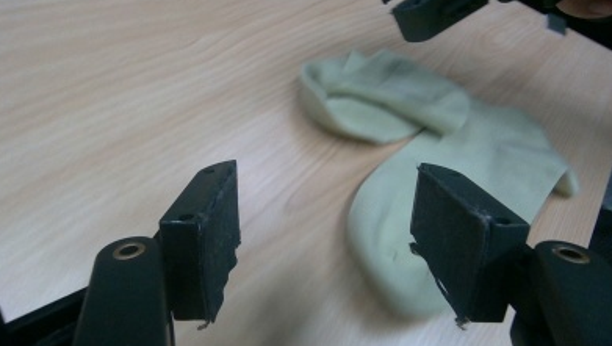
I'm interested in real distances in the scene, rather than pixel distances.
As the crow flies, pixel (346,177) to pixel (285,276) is 6.5cm.
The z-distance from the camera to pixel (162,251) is 6.9cm.
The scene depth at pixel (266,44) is 24.0cm.
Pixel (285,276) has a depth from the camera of 14.0cm.
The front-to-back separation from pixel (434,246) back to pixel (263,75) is 12.7cm.
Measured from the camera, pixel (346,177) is 18.1cm away.
